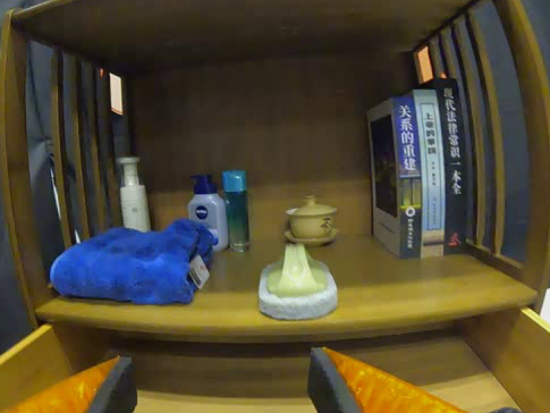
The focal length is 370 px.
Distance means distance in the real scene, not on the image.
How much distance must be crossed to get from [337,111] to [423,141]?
0.241 metres

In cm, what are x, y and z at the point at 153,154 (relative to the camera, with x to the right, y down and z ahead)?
(-24.1, -12.1, 71.3)

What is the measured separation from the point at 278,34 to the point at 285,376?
57.4 centimetres

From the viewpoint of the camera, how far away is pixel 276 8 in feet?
1.438

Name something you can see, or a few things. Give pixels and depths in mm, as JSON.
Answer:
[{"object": "blue towel", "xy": [132, 262], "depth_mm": 383}, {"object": "bench", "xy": [390, 288], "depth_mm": 402}]

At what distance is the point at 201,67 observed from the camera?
68.6 cm

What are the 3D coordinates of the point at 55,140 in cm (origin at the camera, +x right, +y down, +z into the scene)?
(-29.2, -10.5, 43.0)

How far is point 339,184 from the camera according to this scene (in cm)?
70.8

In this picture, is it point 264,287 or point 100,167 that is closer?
point 264,287

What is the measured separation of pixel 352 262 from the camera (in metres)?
0.528

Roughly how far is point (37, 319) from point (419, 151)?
553 millimetres

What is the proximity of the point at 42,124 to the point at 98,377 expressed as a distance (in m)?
1.345

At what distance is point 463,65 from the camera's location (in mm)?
448

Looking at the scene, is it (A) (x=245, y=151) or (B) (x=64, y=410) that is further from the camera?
(A) (x=245, y=151)

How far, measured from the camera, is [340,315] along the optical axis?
33.9cm

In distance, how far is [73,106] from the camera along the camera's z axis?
1.535ft

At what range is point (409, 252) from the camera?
51.9 centimetres

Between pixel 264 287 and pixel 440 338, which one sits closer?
pixel 264 287
